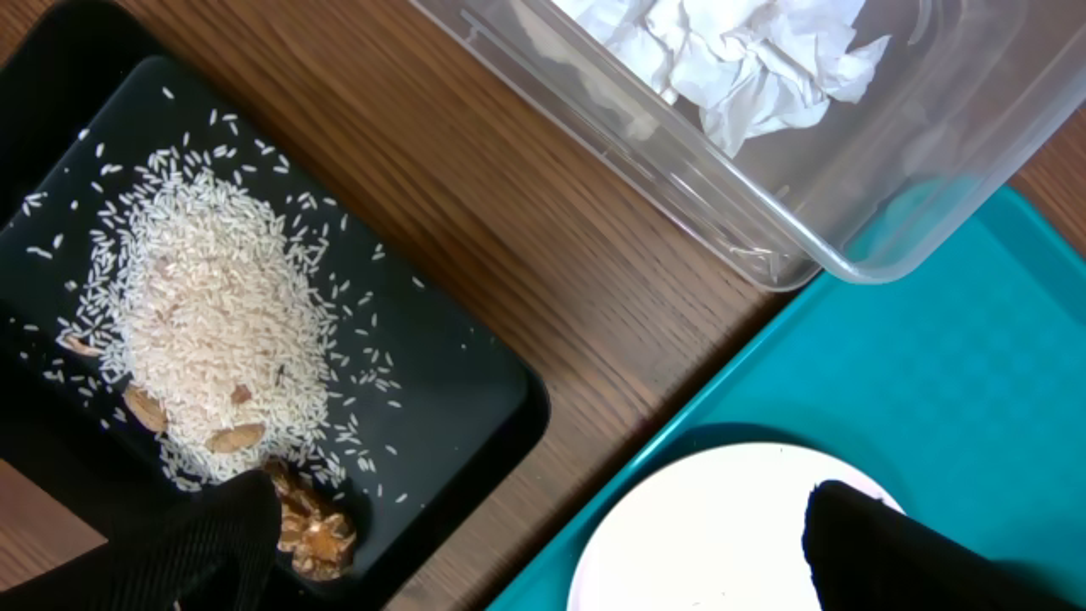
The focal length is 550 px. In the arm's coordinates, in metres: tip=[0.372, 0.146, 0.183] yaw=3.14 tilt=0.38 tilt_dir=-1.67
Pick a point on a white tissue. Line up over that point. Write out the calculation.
White tissue: at (752, 56)
Where the gripper would land: (527, 343)
Error right in the image ~ 0.093 m
Error up in the image ~ 0.128 m
Image right, in the arm's axes = (cos(yaw), sin(yaw)) = (cos(3.14), sin(3.14)) = (-1.000, 0.002)
Image up, in the arm's axes = (-sin(yaw), cos(yaw)) = (-0.002, -1.000)
Move = error right * image right + error up * image up = 0.093 * (-1.000, 0.002) + 0.128 * (-0.002, -1.000) = (-0.093, -0.128) m
Goal = tip + move = (0.372, 0.146) + (-0.093, -0.128) = (0.279, 0.018) m
Length of the move = sqrt((-0.093)**2 + (-0.128)**2) = 0.158 m
Already lined up (within 0.02 m)? 0.158 >= 0.02, so no
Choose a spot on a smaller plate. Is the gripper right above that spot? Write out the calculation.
Smaller plate: at (696, 545)
Where the gripper would land: (527, 343)
Error right in the image ~ 0.089 m
Error up in the image ~ -0.106 m
Image right, in the arm's axes = (cos(yaw), sin(yaw)) = (cos(3.14), sin(3.14)) = (-1.000, 0.002)
Image up, in the arm's axes = (-sin(yaw), cos(yaw)) = (-0.002, -1.000)
Move = error right * image right + error up * image up = 0.089 * (-1.000, 0.002) + (-0.106) * (-0.002, -1.000) = (-0.089, 0.106) m
Goal = tip + move = (0.372, 0.146) + (-0.089, 0.106) = (0.283, 0.252) m
Length of the move = sqrt((-0.089)**2 + 0.106**2) = 0.138 m
Lined up (within 0.02 m)? 0.138 >= 0.02, so no
